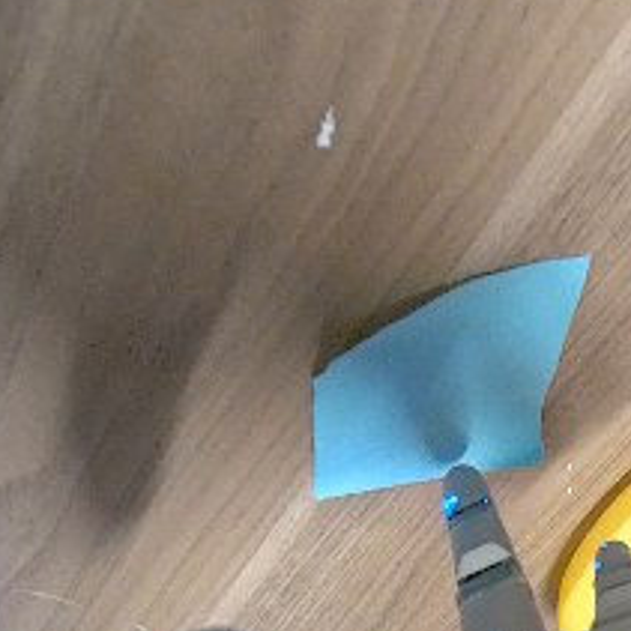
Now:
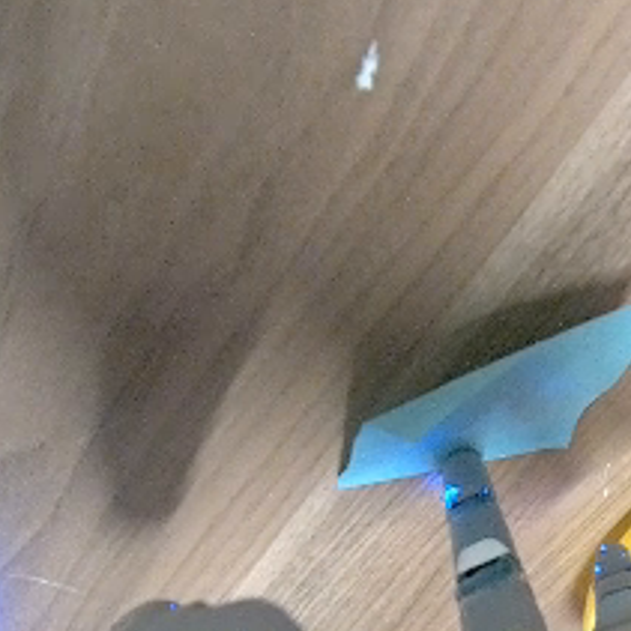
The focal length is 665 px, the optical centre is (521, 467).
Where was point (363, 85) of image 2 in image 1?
[322, 144]
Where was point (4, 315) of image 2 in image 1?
[10, 355]
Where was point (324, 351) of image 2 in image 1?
[298, 374]
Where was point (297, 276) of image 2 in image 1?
[271, 308]
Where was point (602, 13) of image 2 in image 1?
[529, 72]
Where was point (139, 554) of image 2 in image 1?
[132, 566]
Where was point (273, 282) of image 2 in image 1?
[249, 314]
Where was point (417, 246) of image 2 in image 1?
[377, 277]
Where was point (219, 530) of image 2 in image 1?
[207, 541]
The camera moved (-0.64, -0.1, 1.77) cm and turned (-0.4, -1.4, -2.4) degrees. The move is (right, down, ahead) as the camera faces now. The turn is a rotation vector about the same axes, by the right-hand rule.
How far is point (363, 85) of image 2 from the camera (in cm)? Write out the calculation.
Match in image 1: (322, 144)
Lens distortion: small, but non-square pixels can throw off triangulation
Depth ~ 11.3 cm
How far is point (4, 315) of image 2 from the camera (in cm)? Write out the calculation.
Match in image 1: (10, 355)
Lens distortion: small, but non-square pixels can throw off triangulation
Depth ~ 11.9 cm
